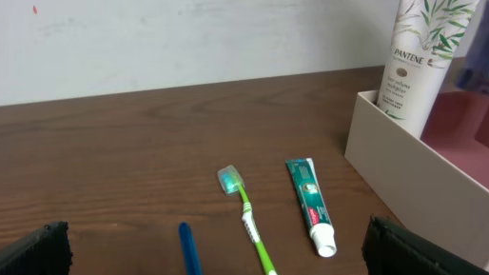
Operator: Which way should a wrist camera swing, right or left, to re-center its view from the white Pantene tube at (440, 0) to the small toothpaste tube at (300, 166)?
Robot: left
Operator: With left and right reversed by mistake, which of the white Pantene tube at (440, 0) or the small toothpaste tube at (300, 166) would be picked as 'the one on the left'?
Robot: the white Pantene tube
